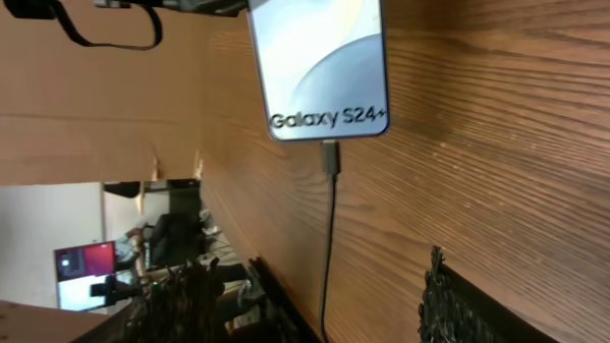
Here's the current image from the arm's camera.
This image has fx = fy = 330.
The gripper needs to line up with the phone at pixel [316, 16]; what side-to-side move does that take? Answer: 0.5cm left
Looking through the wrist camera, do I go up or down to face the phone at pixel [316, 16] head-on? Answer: up
